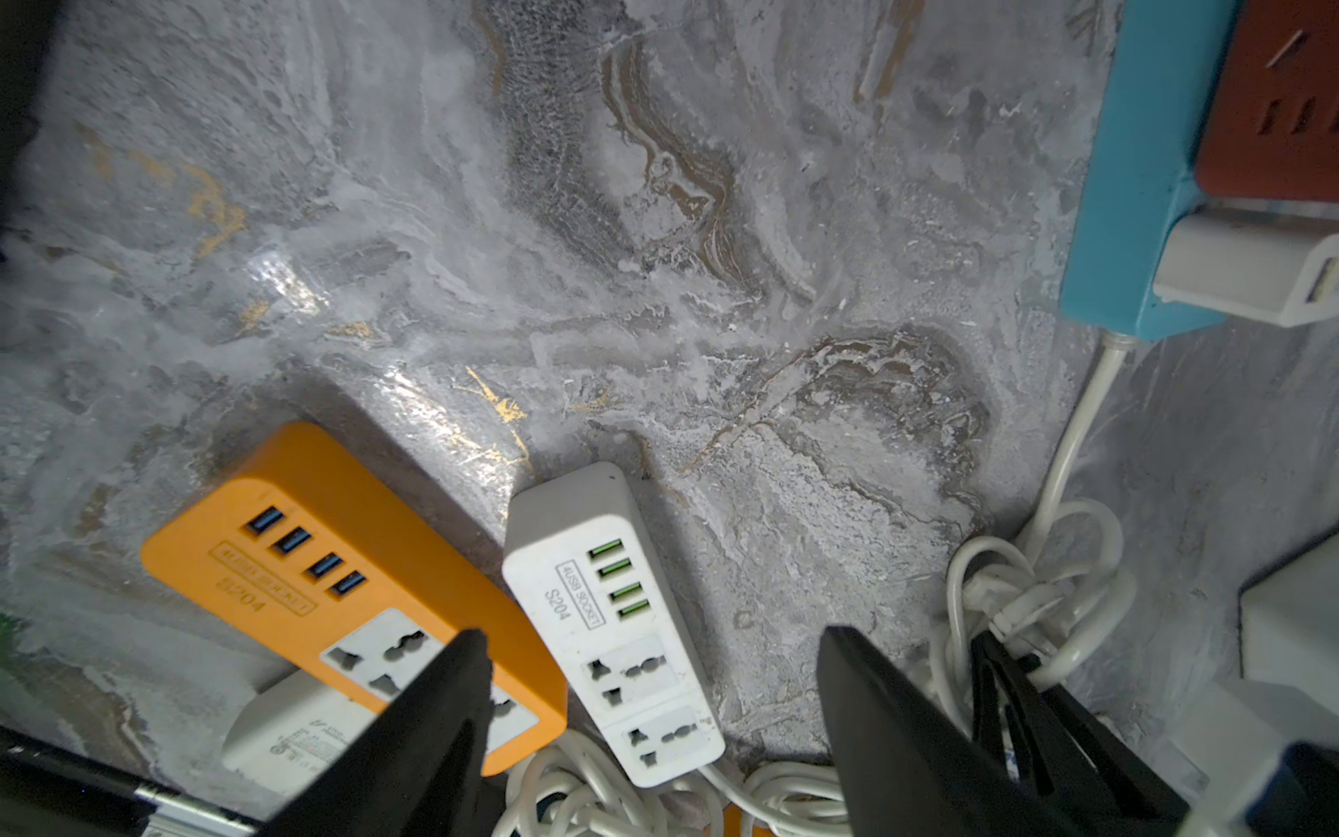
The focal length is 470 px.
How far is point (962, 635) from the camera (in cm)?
26.3
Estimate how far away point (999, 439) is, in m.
0.23
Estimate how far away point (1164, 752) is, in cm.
39.7
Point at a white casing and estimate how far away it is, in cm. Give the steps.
Pixel: (634, 655)
Edges: (553, 654), (675, 603)
Size in the image = √((675 − 553)² + (654 − 603)²) = 132 px
Physical size ≈ 5.1 cm
Depth = focal length × physical size ÷ size in the image = 470 × 5.1 ÷ 132 = 18.2 cm
